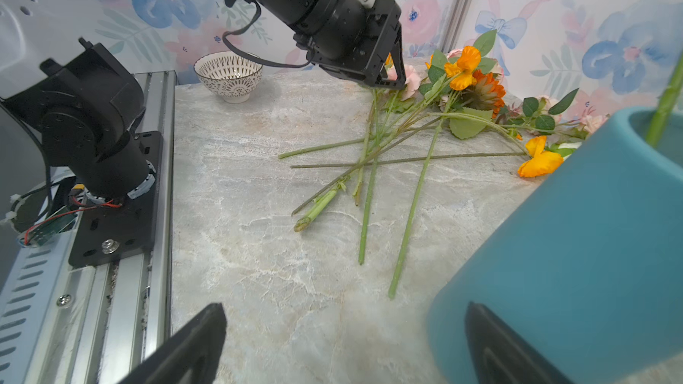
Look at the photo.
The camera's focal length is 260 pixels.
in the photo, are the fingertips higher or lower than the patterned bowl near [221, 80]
Lower.
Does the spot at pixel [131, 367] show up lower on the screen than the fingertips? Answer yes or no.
Yes.
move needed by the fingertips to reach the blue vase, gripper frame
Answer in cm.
right 10.6, up 0.7 and forward 1.4
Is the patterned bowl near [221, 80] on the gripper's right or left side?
left
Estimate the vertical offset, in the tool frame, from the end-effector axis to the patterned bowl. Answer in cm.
up 2.4
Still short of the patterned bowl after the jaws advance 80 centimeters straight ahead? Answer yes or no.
No.
